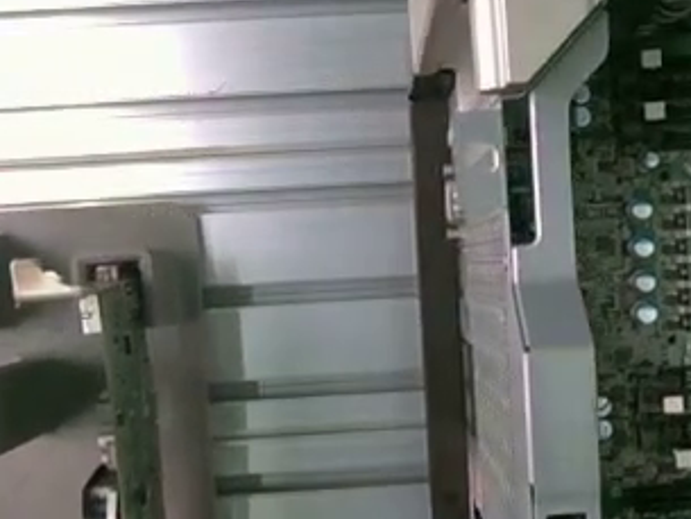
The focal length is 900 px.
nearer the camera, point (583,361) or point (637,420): point (583,361)
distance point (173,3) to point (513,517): 10.0 inches
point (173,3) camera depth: 14.9 inches
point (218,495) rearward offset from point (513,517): 5.4 inches
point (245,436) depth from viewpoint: 14.8 inches
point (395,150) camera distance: 14.7 inches
